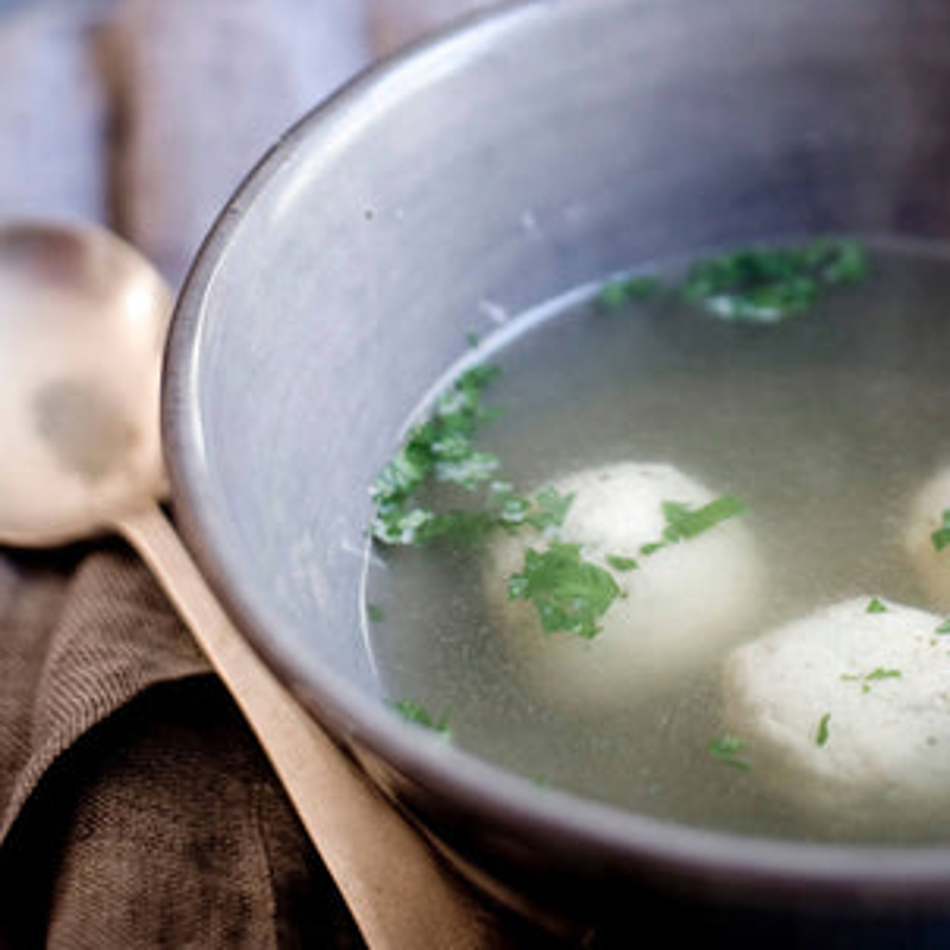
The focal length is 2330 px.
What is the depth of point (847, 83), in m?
0.332
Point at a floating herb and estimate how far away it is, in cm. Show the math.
Pixel: (772, 278)
Opposite edges: (681, 294), (866, 262)
Span in pixels = √((866 - 681)² + (294 - 262)²) = 188 px
True span ≈ 2.8 cm
Distance from the camera = focal length × true span / span in pixels = 2330 × 2.8 / 188 = 34.7 cm
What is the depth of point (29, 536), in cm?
31.2
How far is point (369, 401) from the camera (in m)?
0.305
